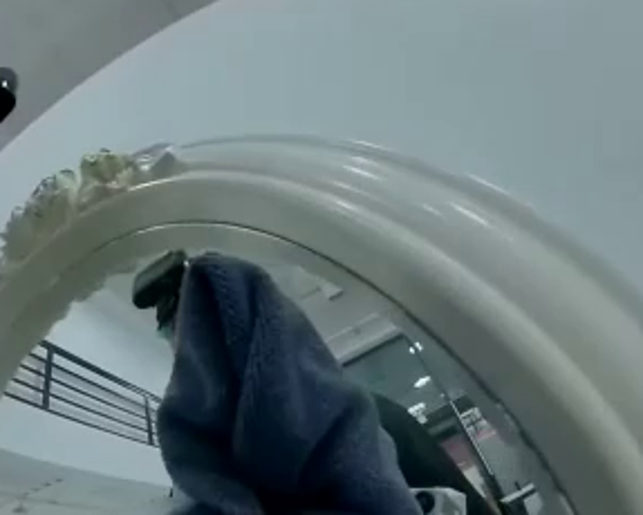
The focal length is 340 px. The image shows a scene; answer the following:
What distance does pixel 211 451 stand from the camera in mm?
82

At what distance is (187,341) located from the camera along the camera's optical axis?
9.0cm

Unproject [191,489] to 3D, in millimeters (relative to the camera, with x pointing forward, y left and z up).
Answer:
(75, 34, -64)

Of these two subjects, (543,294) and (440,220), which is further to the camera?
(440,220)

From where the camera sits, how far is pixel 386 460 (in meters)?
0.094

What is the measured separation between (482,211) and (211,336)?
0.095 meters

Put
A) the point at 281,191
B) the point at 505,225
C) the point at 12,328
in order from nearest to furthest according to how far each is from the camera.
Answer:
the point at 505,225, the point at 281,191, the point at 12,328

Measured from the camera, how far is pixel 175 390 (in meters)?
0.086

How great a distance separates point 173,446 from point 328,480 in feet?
0.156

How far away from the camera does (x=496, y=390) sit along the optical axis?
0.099 metres

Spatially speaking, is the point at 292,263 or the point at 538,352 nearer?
the point at 538,352

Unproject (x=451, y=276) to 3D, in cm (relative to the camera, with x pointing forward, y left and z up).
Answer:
(10.3, -3.9, -0.5)

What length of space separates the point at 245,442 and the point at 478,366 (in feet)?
0.250

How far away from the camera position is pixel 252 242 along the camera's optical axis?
0.641ft

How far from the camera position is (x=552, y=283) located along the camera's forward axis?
9.2cm

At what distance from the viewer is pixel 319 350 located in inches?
3.92

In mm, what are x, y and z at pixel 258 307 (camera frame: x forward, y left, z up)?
(96, 18, -14)

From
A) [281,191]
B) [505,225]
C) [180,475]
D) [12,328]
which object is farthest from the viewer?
[12,328]

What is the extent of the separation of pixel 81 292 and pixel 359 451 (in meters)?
0.284

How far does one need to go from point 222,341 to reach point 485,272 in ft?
0.260

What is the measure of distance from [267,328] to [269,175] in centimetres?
8.8

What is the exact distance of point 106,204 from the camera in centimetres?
22.0

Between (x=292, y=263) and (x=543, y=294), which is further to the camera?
(x=292, y=263)
